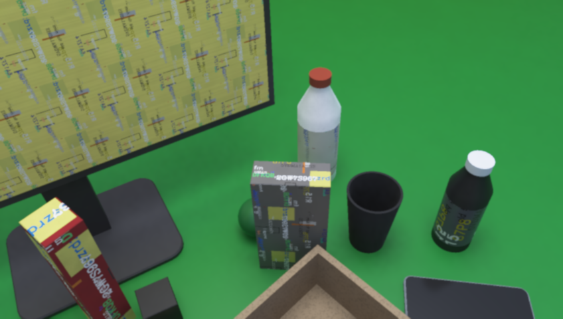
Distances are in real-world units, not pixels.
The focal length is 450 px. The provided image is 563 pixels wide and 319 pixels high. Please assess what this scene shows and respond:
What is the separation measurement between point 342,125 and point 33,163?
19.59 inches

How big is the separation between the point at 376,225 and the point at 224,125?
0.372 meters

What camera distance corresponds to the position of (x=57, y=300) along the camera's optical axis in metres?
0.575

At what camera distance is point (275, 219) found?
20.89 inches

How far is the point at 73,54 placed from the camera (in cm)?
46.3

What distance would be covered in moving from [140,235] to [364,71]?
553 millimetres

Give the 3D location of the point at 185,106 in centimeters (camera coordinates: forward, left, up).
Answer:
(57.5, 12.2, 6.8)

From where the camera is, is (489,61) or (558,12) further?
(558,12)

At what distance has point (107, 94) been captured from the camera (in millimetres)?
510

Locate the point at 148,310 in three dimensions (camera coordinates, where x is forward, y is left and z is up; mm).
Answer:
(528, 155, -176)

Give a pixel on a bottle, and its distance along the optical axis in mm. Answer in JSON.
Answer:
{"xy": [464, 203], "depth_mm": 550}

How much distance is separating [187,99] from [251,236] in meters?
0.216

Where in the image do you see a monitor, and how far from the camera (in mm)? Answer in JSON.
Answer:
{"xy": [113, 111], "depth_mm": 527}

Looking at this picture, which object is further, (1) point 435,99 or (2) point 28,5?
(1) point 435,99

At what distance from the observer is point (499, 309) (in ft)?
1.808

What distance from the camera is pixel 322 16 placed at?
110.1cm

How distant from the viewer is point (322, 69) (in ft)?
1.997

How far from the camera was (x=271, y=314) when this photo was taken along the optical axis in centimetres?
53.1

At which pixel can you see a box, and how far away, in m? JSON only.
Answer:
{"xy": [77, 260], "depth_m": 0.444}

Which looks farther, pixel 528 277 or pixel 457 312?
pixel 528 277
